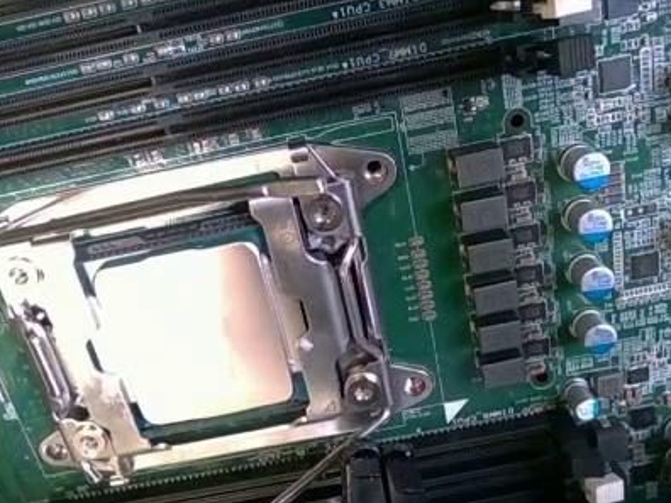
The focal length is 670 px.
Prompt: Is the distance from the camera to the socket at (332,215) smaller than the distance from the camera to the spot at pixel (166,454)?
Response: yes

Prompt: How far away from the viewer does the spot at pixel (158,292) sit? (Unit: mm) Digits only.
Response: 147

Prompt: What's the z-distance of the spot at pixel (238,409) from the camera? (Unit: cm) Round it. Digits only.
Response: 16

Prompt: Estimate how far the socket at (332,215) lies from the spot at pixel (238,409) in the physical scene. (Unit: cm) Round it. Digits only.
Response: 5

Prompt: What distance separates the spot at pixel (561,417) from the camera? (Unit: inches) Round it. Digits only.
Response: 7

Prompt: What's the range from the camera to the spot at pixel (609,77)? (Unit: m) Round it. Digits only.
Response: 0.14

